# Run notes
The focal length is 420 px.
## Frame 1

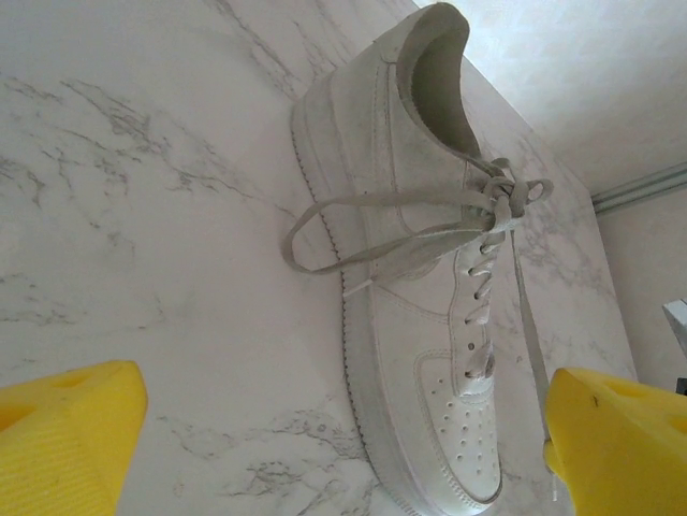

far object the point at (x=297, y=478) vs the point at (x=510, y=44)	The point at (x=510, y=44).
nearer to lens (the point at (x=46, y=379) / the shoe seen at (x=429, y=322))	The point at (x=46, y=379).
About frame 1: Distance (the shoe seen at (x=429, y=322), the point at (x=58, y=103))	199 millimeters.
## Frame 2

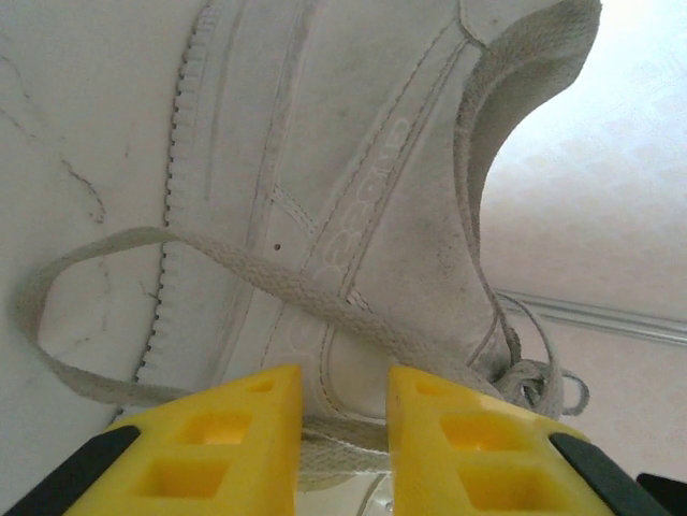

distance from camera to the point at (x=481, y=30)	100 millimeters.
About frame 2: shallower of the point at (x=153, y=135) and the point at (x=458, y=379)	The point at (x=458, y=379).
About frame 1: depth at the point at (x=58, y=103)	180 millimeters.
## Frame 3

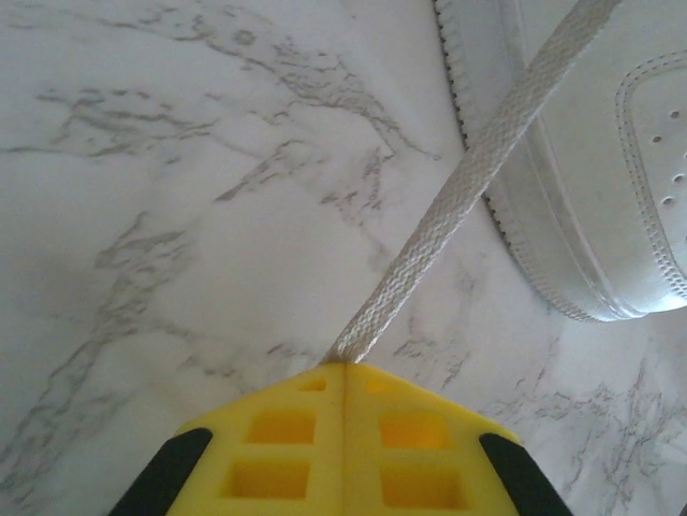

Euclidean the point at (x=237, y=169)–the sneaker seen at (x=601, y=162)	105 millimeters.
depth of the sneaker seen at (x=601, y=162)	124 millimeters.
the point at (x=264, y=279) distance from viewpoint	99 millimeters.
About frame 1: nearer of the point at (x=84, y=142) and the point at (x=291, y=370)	The point at (x=84, y=142).
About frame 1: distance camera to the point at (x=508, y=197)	204 millimeters.
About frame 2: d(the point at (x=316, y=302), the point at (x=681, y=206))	562 millimeters.
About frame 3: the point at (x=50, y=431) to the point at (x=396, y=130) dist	113 millimeters.
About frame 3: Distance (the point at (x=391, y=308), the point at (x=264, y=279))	30 millimeters.
